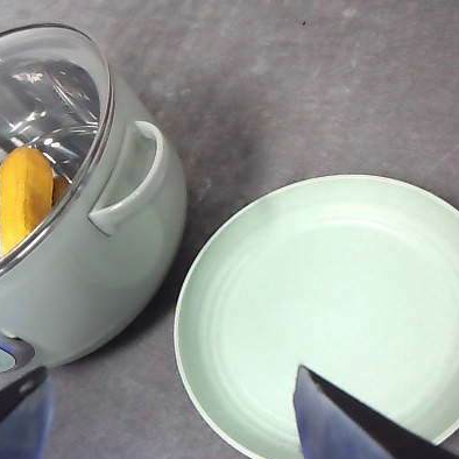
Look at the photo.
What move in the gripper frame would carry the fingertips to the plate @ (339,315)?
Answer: 4.3 inches right, 2.9 inches down, 7.6 inches forward
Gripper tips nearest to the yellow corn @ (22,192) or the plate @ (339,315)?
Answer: the plate
